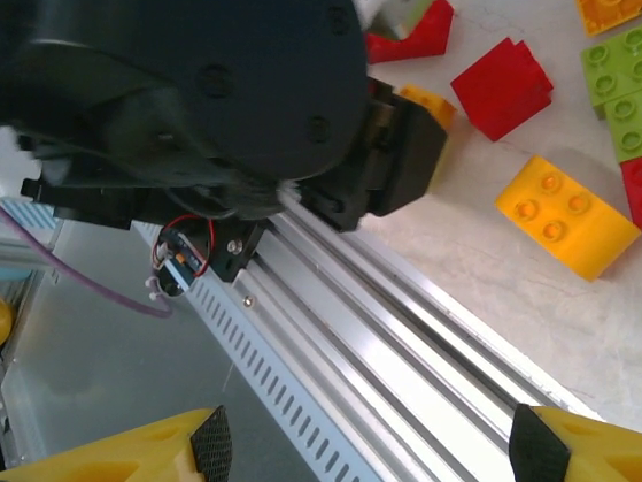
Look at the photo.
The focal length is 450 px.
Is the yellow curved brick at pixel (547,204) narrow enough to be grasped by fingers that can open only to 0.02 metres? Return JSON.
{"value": false}
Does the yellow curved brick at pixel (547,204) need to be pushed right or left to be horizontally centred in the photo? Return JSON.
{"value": "left"}
